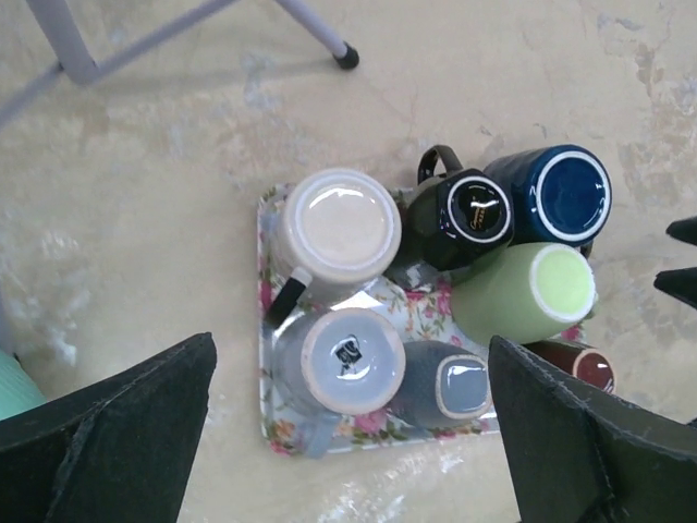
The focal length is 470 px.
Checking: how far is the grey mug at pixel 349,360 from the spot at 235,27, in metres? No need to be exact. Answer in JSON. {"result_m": 0.32}
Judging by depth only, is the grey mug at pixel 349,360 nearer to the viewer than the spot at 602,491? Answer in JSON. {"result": false}
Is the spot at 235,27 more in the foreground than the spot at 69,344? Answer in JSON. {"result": false}
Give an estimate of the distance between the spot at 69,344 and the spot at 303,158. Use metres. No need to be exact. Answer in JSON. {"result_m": 0.23}
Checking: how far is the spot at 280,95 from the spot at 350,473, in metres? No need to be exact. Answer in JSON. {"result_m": 0.33}
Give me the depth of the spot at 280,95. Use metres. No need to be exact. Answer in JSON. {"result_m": 0.42}
